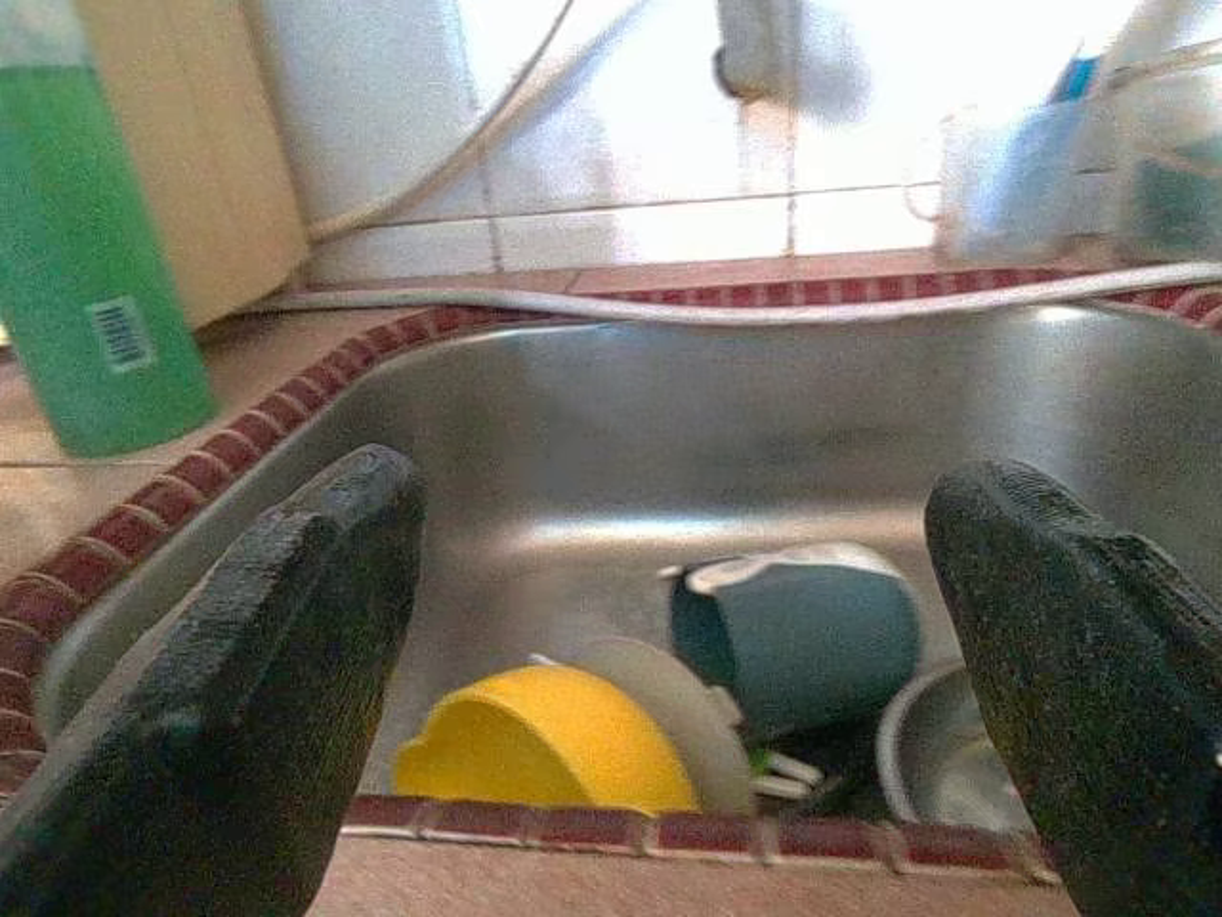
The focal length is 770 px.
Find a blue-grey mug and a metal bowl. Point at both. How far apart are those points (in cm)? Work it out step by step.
Blue-grey mug: at (802, 633), depth ~ 29.5 cm
Metal bowl: at (936, 734), depth ~ 30.7 cm
Offset across the image ~ 7.1 cm
Depth offset = 30.7 - 29.5 = 1.2 cm
Total distance = sqrt(offset across the image**2 + depth offset**2) = sqrt(7.1**2 + 1.2**2) = 7.2 cm
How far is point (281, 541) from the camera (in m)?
0.071
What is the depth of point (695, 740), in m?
0.241
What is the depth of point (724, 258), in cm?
47.6
